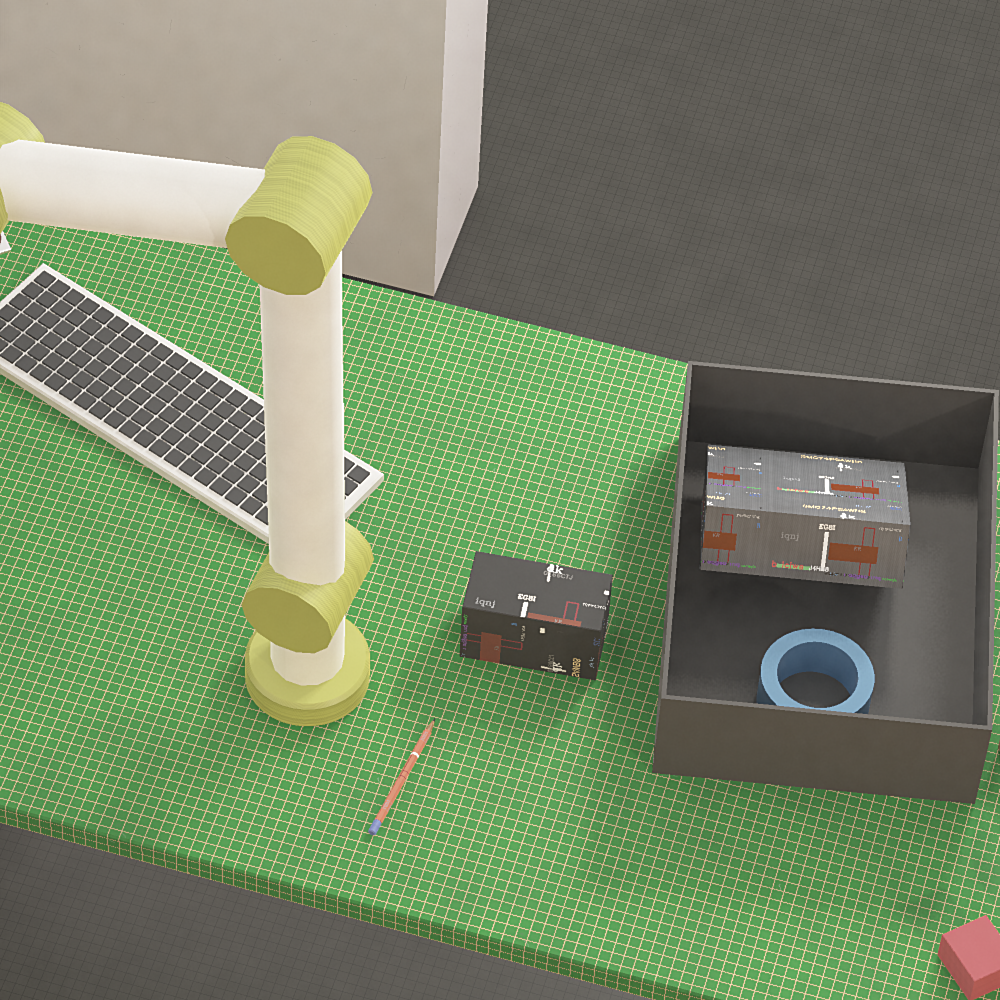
the pencil near (401, 779) z distance from camera:
3.86 m
the box near (804, 516) / the pencil near (401, 779) distance:
0.45 m
foreground pick, point (635, 160) vs the keyboard near (147, 397):
the keyboard near (147, 397)
viewer distance to point (114, 901):
4.81 m
the box near (804, 516) z-depth:
3.90 m
